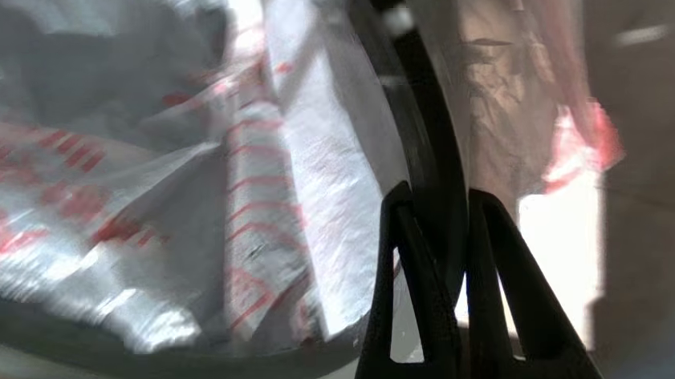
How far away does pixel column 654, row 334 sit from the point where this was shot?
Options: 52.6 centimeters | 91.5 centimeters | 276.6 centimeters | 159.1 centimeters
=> 52.6 centimeters
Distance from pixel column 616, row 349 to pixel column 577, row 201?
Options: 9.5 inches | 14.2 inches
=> 9.5 inches
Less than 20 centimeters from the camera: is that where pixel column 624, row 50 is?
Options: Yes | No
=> No
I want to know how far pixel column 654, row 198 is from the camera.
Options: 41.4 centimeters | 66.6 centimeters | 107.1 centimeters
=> 41.4 centimeters
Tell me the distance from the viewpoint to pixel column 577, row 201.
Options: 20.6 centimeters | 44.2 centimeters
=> 44.2 centimeters
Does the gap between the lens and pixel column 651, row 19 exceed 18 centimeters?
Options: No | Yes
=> Yes
